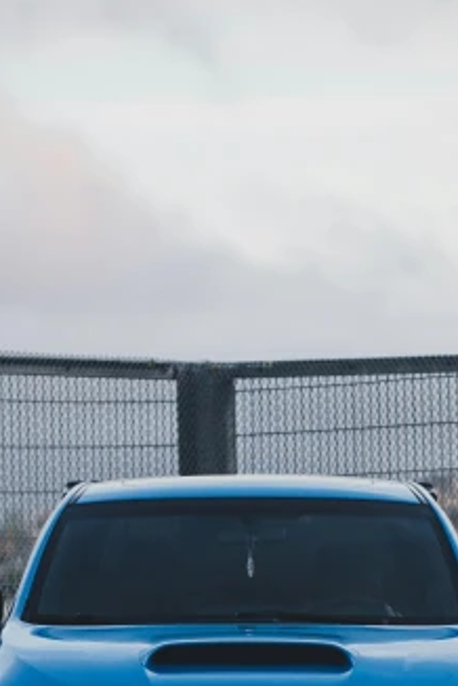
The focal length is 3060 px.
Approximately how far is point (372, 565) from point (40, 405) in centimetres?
581

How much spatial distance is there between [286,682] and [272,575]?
1.49 meters

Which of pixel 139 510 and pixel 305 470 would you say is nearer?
pixel 139 510

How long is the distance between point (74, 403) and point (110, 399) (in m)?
0.25

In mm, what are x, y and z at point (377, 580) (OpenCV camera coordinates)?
(584, 934, 12019)

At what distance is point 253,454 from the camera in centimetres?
1807

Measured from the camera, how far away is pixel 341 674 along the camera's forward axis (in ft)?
34.9

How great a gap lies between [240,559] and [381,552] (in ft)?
1.86

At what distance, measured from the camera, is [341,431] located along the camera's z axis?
58.5 ft

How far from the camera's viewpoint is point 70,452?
17.7m

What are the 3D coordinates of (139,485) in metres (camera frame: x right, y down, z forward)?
(-0.37, 0.59, 12.58)

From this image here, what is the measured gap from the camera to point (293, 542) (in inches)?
478

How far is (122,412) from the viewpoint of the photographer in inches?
708

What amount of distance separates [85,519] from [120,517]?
0.48 feet

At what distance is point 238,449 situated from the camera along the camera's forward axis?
1809cm

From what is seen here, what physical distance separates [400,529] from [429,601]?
0.51 metres

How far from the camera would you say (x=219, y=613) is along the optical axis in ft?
38.3

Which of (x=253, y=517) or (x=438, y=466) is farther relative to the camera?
(x=438, y=466)

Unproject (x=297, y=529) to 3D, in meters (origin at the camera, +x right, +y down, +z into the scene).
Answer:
(0.27, 0.75, 12.21)

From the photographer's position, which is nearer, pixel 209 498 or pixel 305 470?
pixel 209 498

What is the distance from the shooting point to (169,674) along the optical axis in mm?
10637
